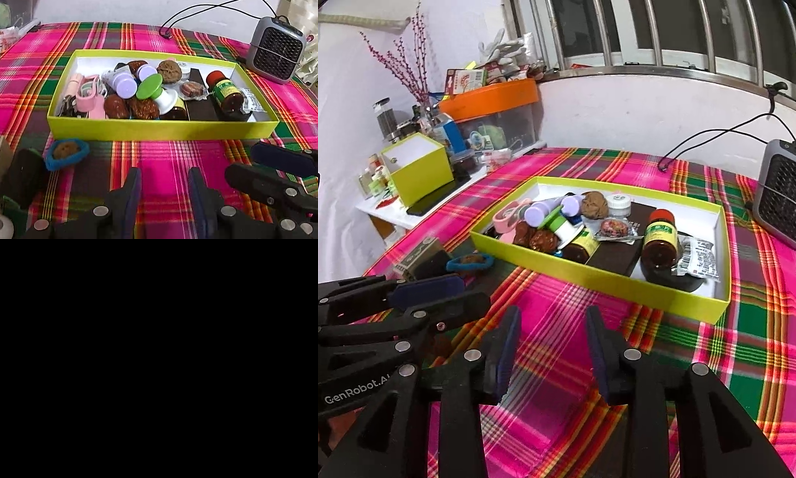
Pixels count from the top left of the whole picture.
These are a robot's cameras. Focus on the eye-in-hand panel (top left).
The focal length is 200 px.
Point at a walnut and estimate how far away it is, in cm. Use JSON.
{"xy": [66, 151], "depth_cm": 16.4}
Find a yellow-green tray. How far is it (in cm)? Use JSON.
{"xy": [161, 131], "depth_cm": 20.9}
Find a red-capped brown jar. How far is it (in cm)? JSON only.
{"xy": [224, 92], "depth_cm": 23.3}
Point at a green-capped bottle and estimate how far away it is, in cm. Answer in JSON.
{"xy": [149, 87], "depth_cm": 20.0}
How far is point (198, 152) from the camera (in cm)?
22.0
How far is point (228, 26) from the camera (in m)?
0.652
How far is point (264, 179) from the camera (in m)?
0.105
